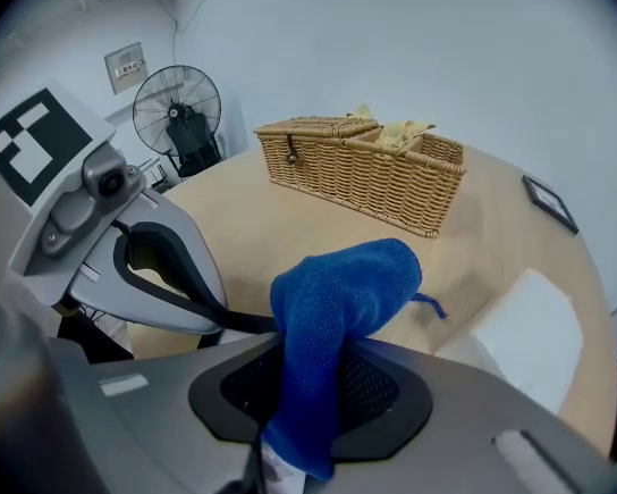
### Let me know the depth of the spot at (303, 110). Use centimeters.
88.3 cm

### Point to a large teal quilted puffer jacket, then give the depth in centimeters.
not in frame

